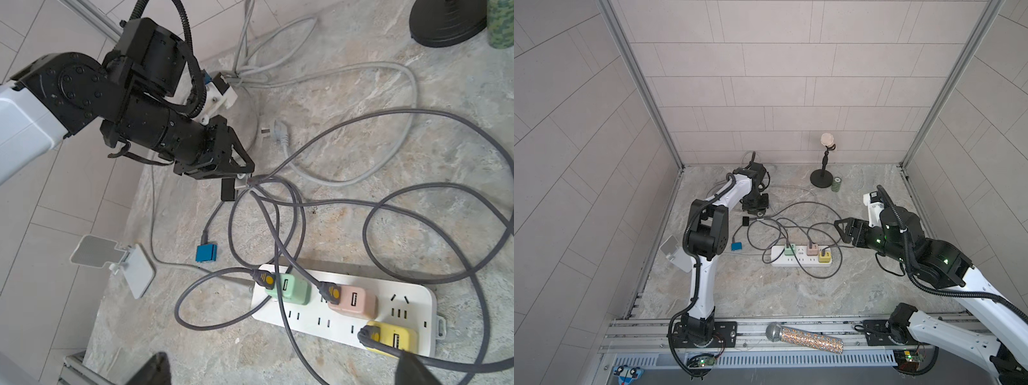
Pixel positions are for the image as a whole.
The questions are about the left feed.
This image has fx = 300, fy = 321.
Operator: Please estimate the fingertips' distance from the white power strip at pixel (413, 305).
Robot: 26.7 cm
